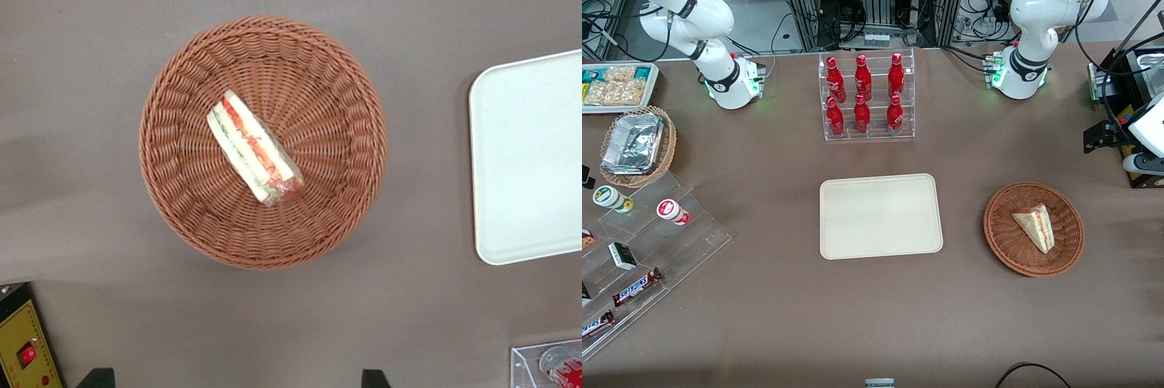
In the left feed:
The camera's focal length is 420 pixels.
1. Please give the three-axis offset from the jaws to the round reddish-brown wicker basket @ (183, 204). Round it. Say it as you would aloud.
Four inches to the left, then one inch up, then fifteen inches forward
2. Please tell me how far I should go up or down in the tool frame to center on the sandwich @ (253, 149). Round it. Say it as you would aloud.
Four inches up
3. how far forward must the claw go to be level with the sandwich @ (253, 149)
Round it. Say it as you would aloud.
Twelve inches
